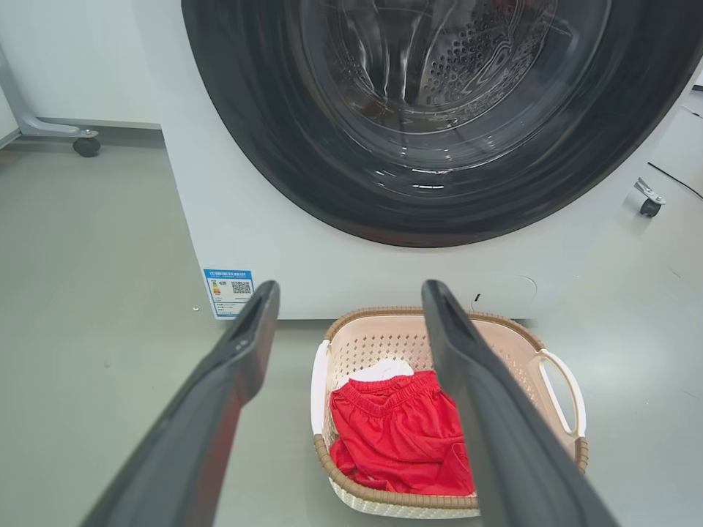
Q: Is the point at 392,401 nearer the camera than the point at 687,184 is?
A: Yes
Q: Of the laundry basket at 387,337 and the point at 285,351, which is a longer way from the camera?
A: The point at 285,351
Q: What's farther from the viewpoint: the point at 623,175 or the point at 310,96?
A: The point at 623,175
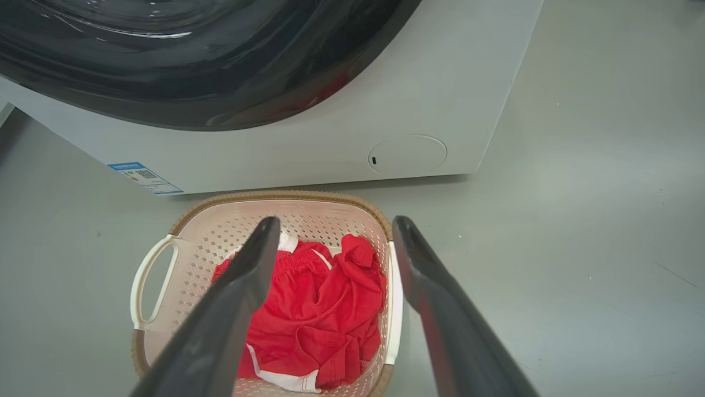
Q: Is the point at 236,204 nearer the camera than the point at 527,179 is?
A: Yes
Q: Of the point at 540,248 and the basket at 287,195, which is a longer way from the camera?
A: The point at 540,248
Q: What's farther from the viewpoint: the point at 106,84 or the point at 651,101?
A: The point at 651,101
